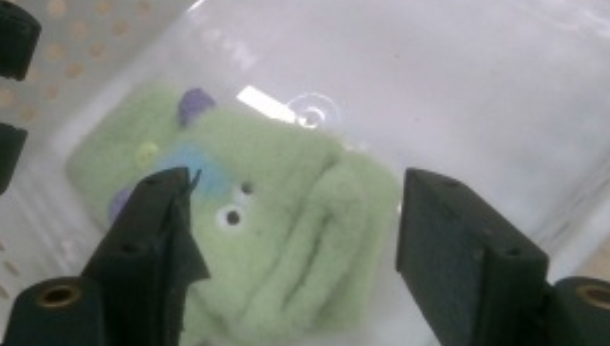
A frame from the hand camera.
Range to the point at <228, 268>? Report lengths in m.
0.164 metres

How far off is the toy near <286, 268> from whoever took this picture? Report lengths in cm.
16.0 centimetres

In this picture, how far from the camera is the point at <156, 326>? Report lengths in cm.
7.1 centimetres

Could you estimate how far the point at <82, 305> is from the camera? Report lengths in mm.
63 millimetres

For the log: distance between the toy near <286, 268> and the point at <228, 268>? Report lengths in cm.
2.0 centimetres

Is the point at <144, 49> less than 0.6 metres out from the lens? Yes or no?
Yes

